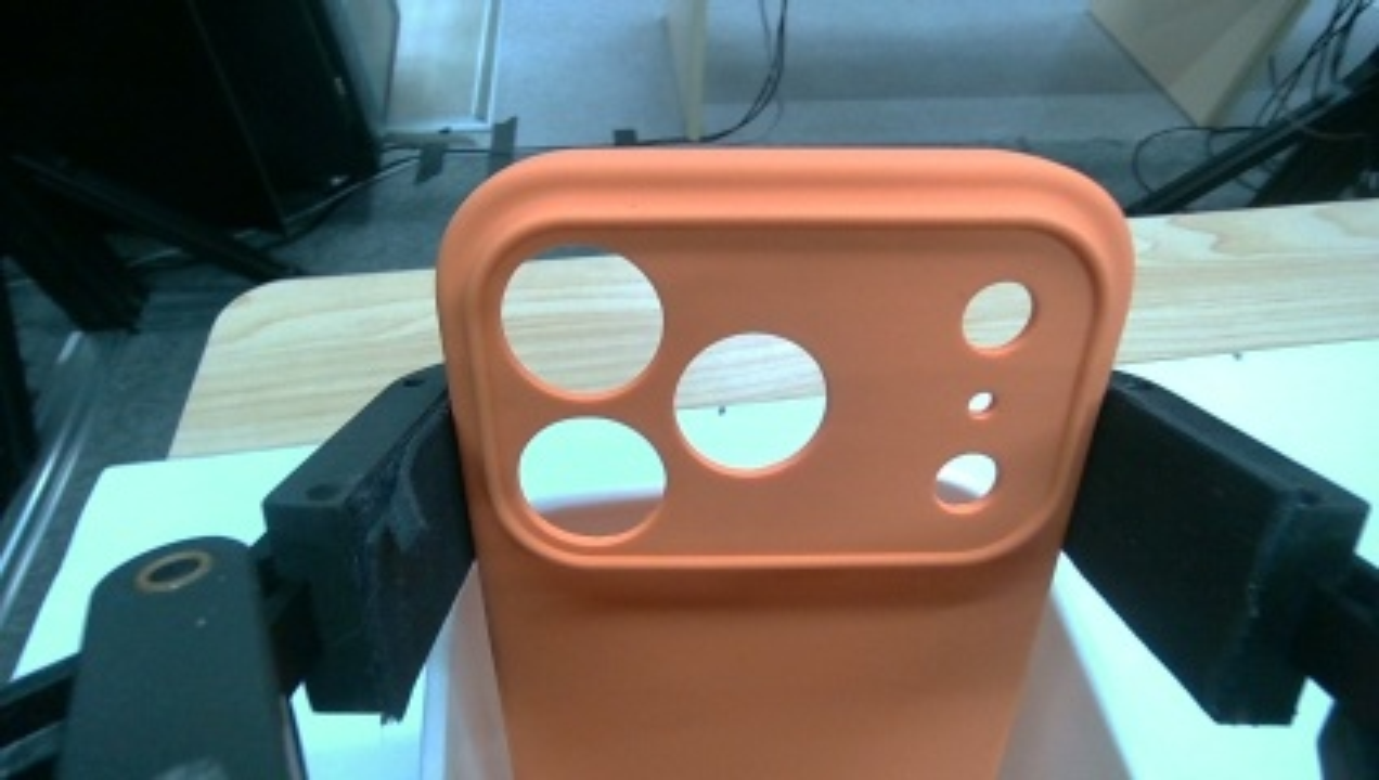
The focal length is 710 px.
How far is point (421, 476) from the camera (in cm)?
7.7
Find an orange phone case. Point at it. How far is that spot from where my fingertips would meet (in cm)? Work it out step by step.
Where the fingertips would meet: pixel (752, 402), depth ≈ 11.2 cm
Orange phone case: pixel (782, 489), depth ≈ 8.5 cm
Forward = object depth - fingertip depth = 8.5 - 11.2 = -2.7 cm
Right of the fingertips ≈ 0.1 cm
Down from the fingertips ≈ 1.0 cm
Straight-line distance = √(forward² + right² + down²) = √((-2.7)² + 0.1² + 1.0²) = 2.9 cm
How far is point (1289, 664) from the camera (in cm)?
6.9
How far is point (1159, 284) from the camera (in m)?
0.324
